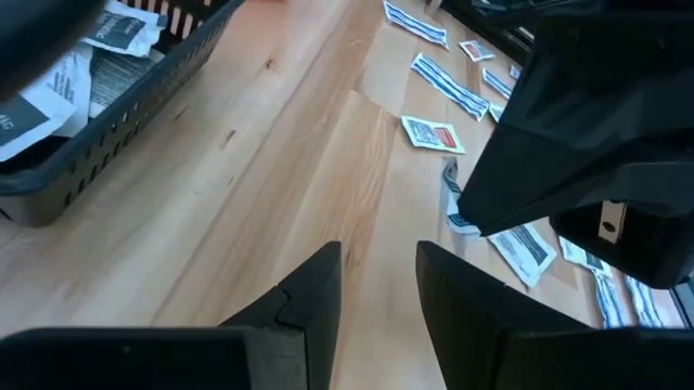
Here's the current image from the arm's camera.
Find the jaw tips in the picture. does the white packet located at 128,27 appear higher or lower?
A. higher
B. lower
A. higher
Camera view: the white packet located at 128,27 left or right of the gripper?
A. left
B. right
A. left
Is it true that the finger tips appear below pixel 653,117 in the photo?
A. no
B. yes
B. yes
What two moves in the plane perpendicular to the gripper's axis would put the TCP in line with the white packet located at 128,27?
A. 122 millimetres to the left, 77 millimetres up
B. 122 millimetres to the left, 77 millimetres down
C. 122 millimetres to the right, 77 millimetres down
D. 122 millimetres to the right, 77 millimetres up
A. 122 millimetres to the left, 77 millimetres up
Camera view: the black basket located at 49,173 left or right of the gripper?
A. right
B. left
B. left
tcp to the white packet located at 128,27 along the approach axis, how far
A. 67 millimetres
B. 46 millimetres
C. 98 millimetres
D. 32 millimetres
C. 98 millimetres
